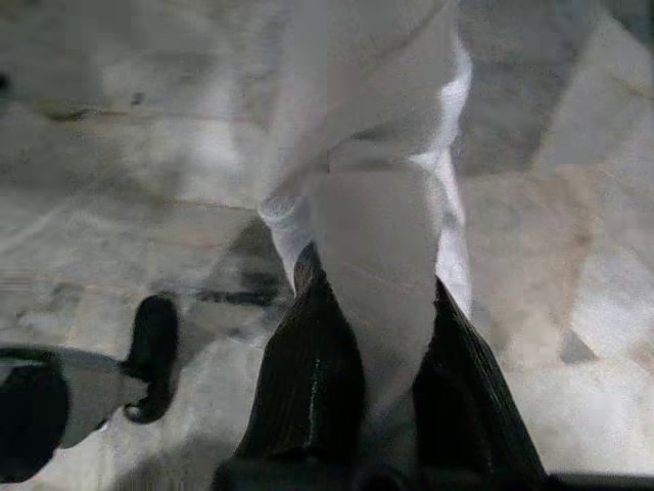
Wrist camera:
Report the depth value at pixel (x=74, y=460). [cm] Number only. 61.4
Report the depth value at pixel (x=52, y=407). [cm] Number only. 33.6
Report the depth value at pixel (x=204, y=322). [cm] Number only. 64.3
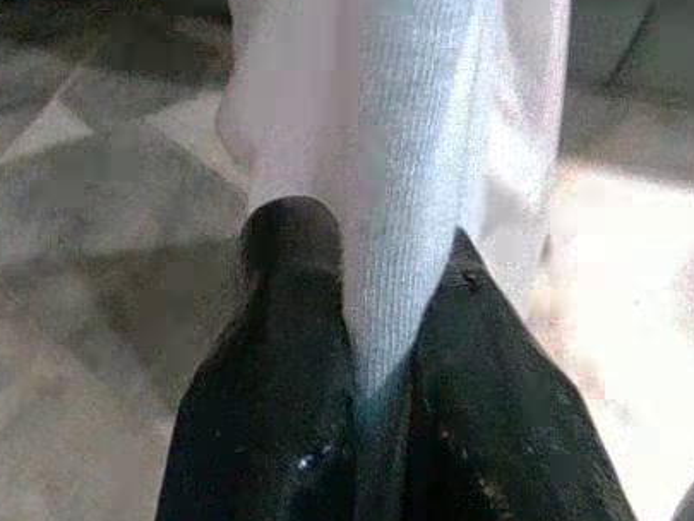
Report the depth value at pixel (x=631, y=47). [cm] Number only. 89.1
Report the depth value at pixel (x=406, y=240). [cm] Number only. 6.4
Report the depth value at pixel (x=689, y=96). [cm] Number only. 95.6
